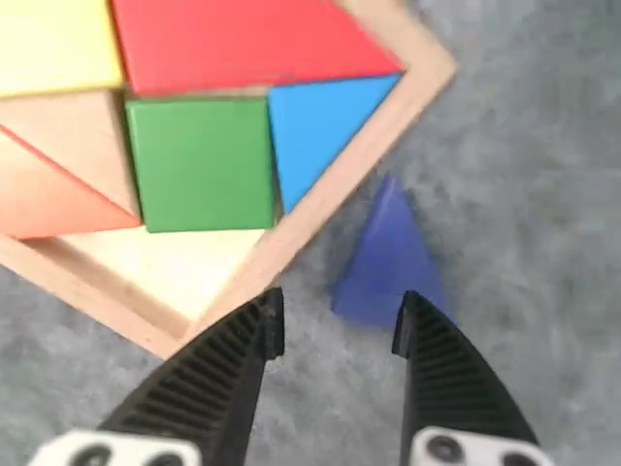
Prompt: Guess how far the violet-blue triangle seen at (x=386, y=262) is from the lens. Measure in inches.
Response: ~5.5 inches

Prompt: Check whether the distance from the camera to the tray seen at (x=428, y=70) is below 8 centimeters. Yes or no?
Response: no

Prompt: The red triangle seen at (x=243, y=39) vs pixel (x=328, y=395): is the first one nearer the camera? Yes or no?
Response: yes

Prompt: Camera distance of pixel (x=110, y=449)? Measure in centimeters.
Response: ~7.2 centimeters

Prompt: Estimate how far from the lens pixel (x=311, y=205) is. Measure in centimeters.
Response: ~12.7 centimeters

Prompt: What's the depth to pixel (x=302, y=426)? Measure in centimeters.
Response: ~16.5 centimeters

